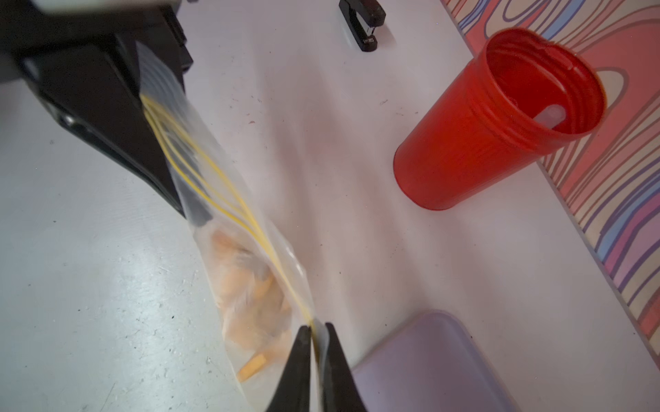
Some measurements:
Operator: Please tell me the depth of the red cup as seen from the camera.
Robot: It's roughly 200 millimeters from the lens.
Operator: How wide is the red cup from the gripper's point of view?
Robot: It's about 97 millimeters across.
